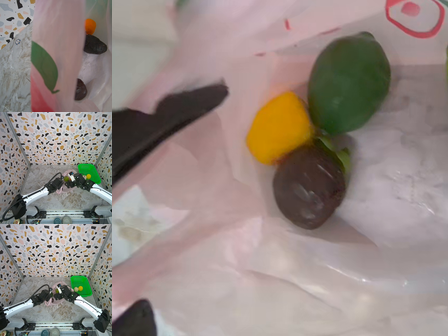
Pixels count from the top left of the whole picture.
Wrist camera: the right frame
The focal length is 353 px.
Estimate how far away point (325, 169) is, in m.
0.274
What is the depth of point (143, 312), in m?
0.088
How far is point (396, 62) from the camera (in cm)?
33.6
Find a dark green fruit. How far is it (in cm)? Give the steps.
Pixel: (348, 83)
Edges: (307, 98), (390, 70)
Apparent span = √((390 - 307)² + (98 - 70)²) = 88 px
True span ≈ 7.3 cm
Distance = focal length × true span / apparent span = 353 × 7.3 / 88 = 29.3 cm
